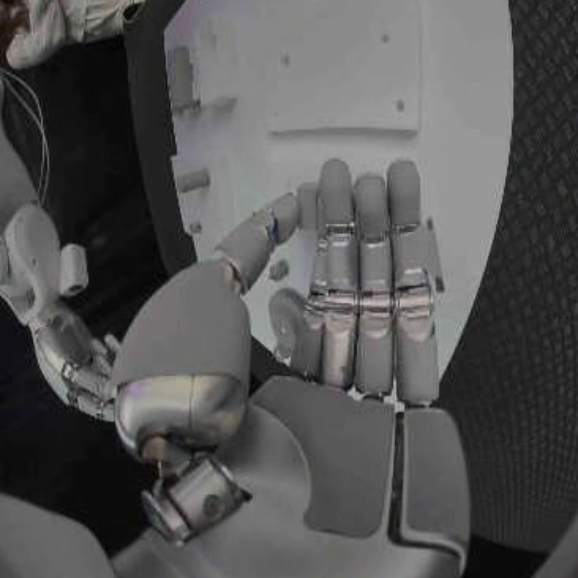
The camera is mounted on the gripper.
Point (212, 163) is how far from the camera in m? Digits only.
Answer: 0.222
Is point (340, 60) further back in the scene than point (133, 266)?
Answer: No.
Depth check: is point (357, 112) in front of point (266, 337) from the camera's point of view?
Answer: Yes.
